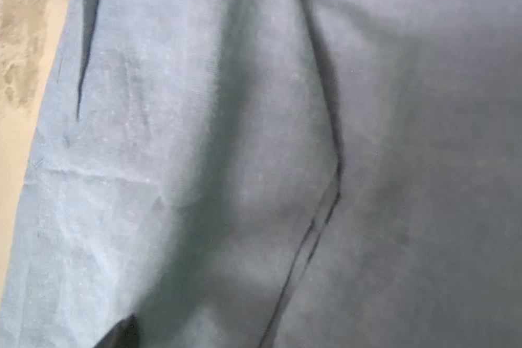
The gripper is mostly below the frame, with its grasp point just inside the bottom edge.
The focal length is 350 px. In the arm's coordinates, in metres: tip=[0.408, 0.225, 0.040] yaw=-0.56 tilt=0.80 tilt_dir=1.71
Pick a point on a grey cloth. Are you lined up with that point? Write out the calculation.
Grey cloth: pixel (374, 32)
Where the gripper would land if lowered straight down: (272, 338)
Offset right in the image ≈ 0.031 m
Offset up in the image ≈ 0.077 m
Image right, in the arm's axes = (cos(yaw), sin(yaw)) = (cos(-0.56), sin(-0.56)) = (0.847, -0.531)
Image up, in the arm's axes = (-sin(yaw), cos(yaw)) = (0.531, 0.847)
Move = offset right · image right + offset up · image up = 0.031 · (0.847, -0.531) + 0.077 · (0.531, 0.847) = (0.067, 0.049) m
Goal = tip + move = (0.408, 0.225) + (0.067, 0.049) = (0.475, 0.274) m
Length of the move = √(0.067² + 0.049²) = 0.083 m
Lined up (within 0.02 m)? 0.083 ≥ 0.02, so no
